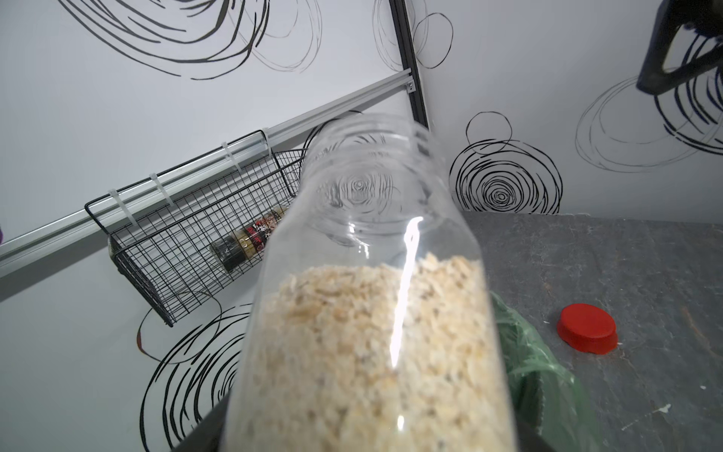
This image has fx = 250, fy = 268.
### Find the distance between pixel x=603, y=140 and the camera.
About 0.572 m

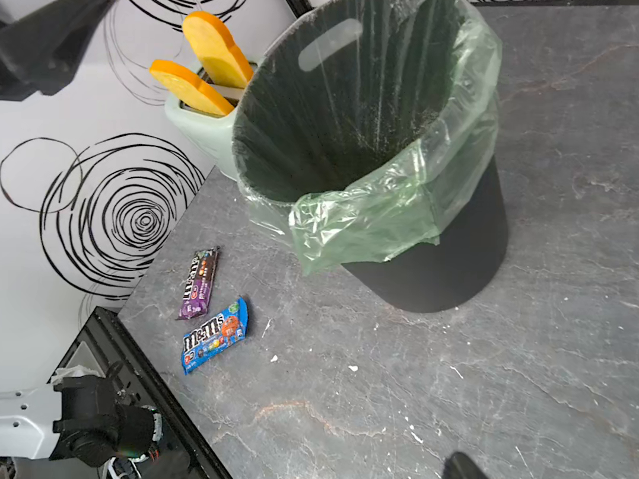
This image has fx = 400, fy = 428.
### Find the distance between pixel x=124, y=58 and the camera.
About 0.686 m

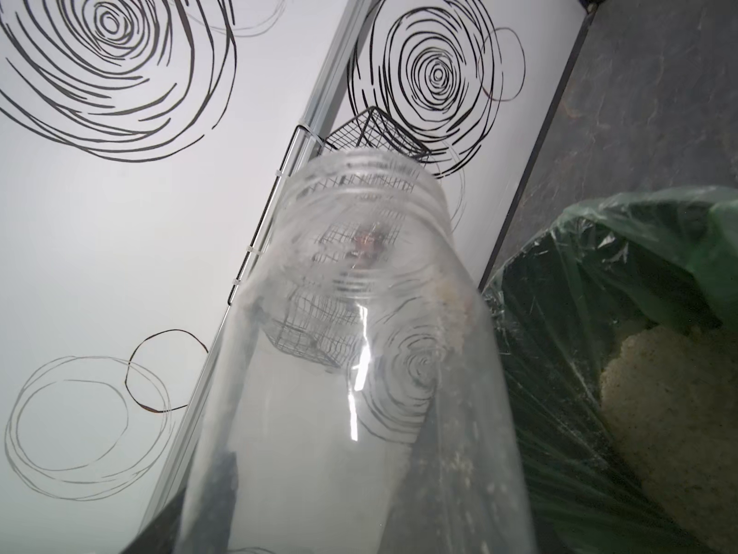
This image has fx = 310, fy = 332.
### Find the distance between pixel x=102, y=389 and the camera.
About 0.374 m

